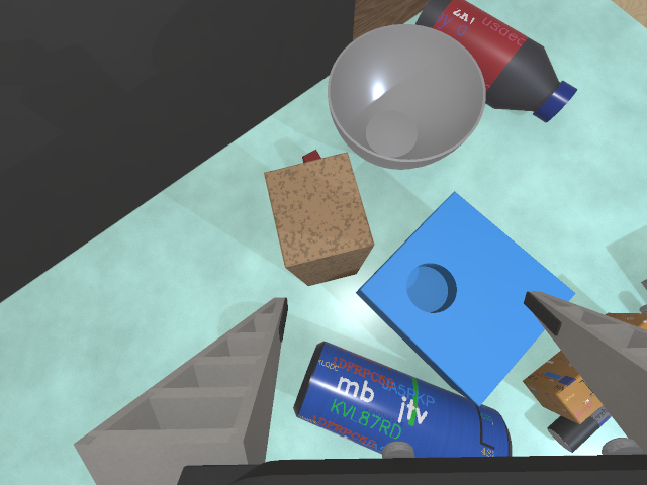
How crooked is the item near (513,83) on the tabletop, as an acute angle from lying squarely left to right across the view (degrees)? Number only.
40

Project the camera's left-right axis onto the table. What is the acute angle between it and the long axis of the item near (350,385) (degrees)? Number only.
21

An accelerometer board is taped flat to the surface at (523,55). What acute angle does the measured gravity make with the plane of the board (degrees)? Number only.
78

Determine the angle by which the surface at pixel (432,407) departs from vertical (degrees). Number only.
53

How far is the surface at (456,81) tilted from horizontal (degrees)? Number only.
69

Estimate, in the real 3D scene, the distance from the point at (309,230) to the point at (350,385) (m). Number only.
0.11

